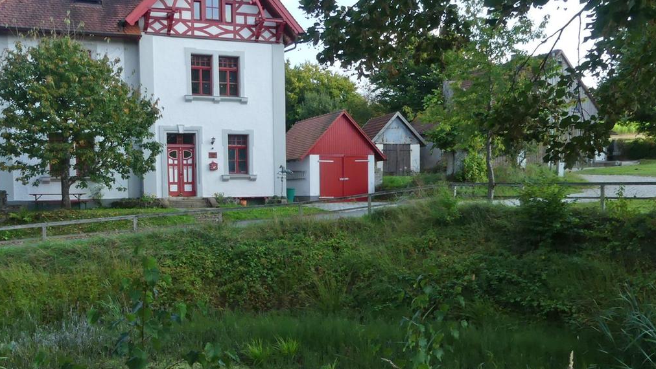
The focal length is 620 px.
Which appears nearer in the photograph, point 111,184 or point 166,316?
point 166,316

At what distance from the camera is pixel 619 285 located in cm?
896

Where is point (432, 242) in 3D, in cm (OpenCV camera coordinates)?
(199, 111, 1203)

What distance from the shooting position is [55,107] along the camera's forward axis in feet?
52.9

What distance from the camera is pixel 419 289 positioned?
10517 mm

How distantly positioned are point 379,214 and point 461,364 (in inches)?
296

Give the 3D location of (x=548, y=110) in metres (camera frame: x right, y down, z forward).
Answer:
(2.00, -0.68, 5.85)

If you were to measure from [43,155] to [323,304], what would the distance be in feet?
32.0

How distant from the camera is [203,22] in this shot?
2151cm

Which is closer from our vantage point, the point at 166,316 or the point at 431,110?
the point at 166,316

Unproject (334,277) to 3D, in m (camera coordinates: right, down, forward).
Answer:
(0.11, 1.68, 11.25)

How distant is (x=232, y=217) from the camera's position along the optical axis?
16422mm

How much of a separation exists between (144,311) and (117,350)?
214 millimetres

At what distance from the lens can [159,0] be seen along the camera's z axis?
20789 millimetres

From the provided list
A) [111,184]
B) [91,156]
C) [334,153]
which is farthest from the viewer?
[334,153]

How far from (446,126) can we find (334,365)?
1483 cm

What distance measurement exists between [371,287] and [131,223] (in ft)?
22.6

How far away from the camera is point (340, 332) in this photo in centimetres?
752

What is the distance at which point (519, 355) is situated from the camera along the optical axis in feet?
22.0

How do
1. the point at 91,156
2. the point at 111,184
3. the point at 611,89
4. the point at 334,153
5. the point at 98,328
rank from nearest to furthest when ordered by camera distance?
1. the point at 611,89
2. the point at 98,328
3. the point at 91,156
4. the point at 111,184
5. the point at 334,153

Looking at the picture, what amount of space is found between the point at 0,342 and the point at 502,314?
6779mm

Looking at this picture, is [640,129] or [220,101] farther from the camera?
[220,101]

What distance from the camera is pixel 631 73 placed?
5.97 metres
